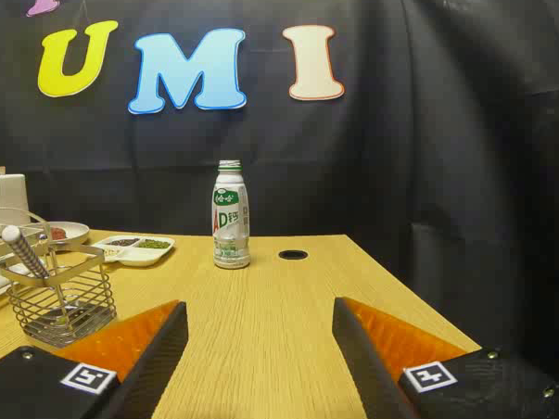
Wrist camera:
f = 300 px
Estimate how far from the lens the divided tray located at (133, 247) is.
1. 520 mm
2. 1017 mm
1
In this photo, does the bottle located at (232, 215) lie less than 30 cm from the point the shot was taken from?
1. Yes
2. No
2
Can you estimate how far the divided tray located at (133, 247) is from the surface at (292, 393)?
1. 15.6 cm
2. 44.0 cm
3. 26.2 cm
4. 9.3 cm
2
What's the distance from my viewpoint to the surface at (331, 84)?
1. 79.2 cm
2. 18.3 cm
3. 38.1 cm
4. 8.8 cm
1
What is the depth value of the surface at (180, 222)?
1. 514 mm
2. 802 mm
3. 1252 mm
2
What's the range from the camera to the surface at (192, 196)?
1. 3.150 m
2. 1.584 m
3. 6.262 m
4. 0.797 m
4
